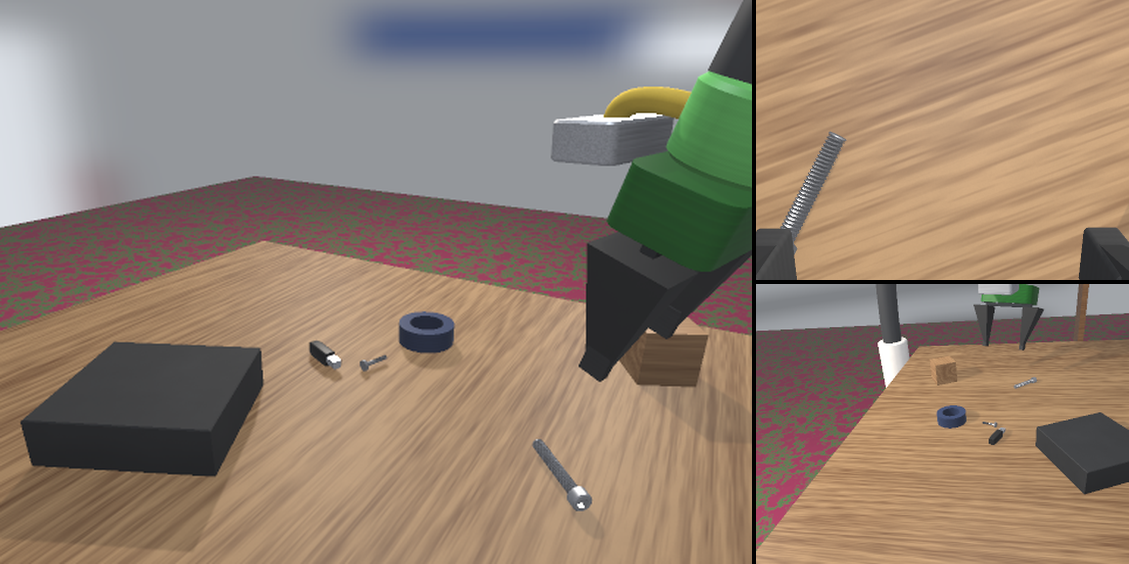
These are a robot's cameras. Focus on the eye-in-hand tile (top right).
The bolt @ column 812, row 185 is how far from the camera in centimeters? Reply in plain English.
Looking through the camera, the bolt @ column 812, row 185 is about 17.8 centimetres away.
Depth of the surface at column 1090, row 209 from the viewer in centimeters? Reply in plain English.
The range from the camera to the surface at column 1090, row 209 is 19.2 centimetres.
depth of the surface at column 764, row 10
Measure in centimeters. Reply in plain English.
Judging by eye, the surface at column 764, row 10 is 18.7 centimetres from the camera.
Q: distance between the bolt @ column 812, row 185 and the surface at column 777, row 199 in centimeters? Reply in plain English.
The distance from the bolt @ column 812, row 185 to the surface at column 777, row 199 is 2.0 centimetres.
Camera-to-surface at column 848, row 256 range in centimeters? Reply in plain English.
Measured from the camera, the surface at column 848, row 256 is 18.8 centimetres away.
